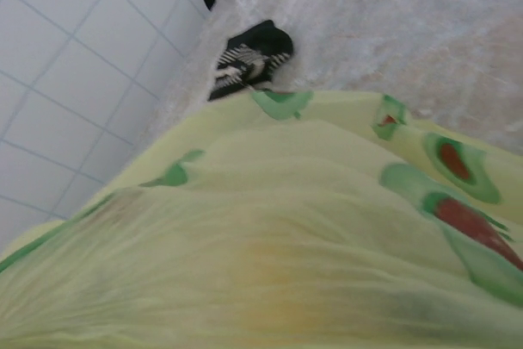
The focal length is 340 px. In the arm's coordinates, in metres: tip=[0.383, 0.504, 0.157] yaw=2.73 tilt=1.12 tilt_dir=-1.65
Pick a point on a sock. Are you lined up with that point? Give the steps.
Sock: pixel (249, 61)
Spot straight below the gripper: (396, 334)
Error right in the picture: about -0.092 m
Error up in the picture: about 0.273 m
Picture right, in the arm's axes = (cos(yaw), sin(yaw)) = (cos(2.73), sin(2.73)) = (-0.916, 0.400)
Picture up, in the arm's axes = (-sin(yaw), cos(yaw)) = (-0.400, -0.916)
Move = error right * picture right + error up * picture up = -0.092 * (-0.916, 0.400) + 0.273 * (-0.400, -0.916) = (-0.025, -0.287) m
New position = tip + move = (0.383, 0.504) + (-0.025, -0.287) = (0.358, 0.217) m
Distance to move = sqrt((-0.025)^2 + (-0.287)^2) = 0.288 m
Lined up (within 0.02 m)? 0.288 >= 0.02, so no
